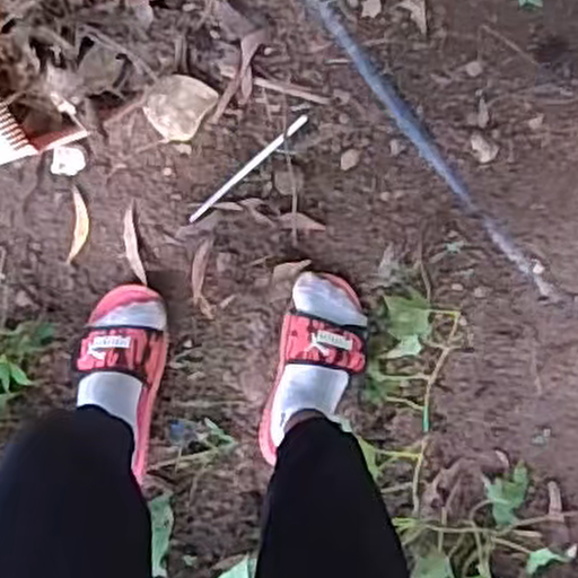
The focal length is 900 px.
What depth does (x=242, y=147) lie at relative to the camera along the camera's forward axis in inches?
45.21

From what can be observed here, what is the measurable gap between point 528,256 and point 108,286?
569 millimetres

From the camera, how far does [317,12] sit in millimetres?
1097

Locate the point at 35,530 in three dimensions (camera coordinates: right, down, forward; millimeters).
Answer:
(-176, 167, 635)

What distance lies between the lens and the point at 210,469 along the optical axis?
1247 millimetres

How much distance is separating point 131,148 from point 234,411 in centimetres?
37.9

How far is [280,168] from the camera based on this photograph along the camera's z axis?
1147 mm

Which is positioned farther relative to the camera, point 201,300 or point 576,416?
point 576,416

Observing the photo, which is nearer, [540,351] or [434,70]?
[434,70]

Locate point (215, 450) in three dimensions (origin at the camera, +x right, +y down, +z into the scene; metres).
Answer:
(-0.099, 0.217, 1.223)

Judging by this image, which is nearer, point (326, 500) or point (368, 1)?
point (326, 500)

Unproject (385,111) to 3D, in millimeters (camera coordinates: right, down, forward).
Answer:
(125, -230, 1151)

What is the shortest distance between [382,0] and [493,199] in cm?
30.4

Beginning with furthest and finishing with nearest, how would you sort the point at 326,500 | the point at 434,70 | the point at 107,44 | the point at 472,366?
the point at 472,366 > the point at 434,70 > the point at 107,44 > the point at 326,500

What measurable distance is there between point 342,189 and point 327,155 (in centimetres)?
5.0

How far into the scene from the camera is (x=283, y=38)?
1.108 meters

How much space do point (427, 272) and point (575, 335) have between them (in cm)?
24.3

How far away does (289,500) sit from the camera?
90.8 cm

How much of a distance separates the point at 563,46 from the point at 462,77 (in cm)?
13.8

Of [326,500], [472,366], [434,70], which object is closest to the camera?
[326,500]

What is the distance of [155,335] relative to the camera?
3.687ft

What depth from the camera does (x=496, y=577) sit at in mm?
1321

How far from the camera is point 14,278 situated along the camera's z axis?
1.151 metres
